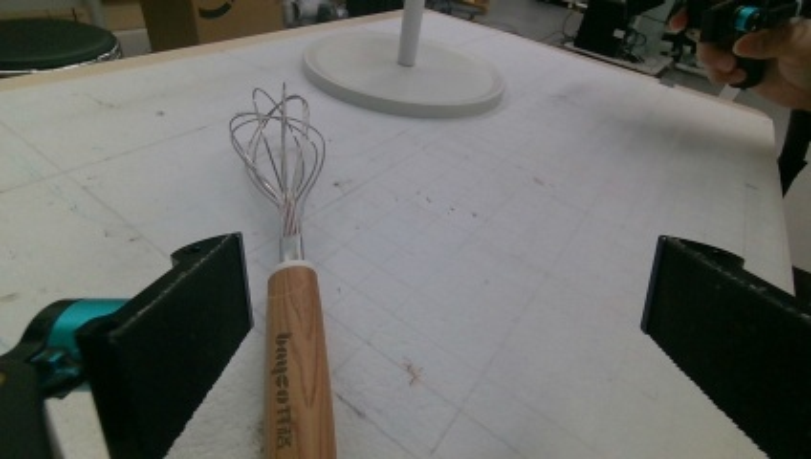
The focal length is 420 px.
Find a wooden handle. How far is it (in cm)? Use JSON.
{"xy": [299, 429], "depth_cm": 12.9}
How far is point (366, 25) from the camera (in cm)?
57.1
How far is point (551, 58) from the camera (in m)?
0.591
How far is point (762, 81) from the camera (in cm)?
37.3
